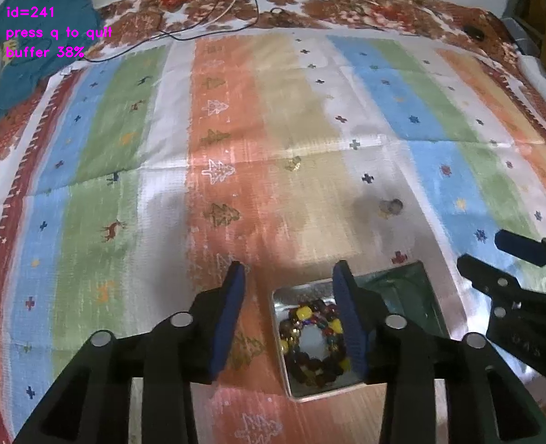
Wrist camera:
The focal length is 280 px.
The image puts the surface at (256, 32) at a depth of 54.7 cm.
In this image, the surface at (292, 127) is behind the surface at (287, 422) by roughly 18.3 cm.
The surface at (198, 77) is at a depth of 44.3 cm.
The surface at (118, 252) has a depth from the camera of 28.3 cm.
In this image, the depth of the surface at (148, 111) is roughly 40.0 cm.
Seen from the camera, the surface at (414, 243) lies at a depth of 30.0 cm.
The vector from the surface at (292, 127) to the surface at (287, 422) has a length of 36.7 cm.
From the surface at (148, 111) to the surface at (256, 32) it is 34.6 cm.
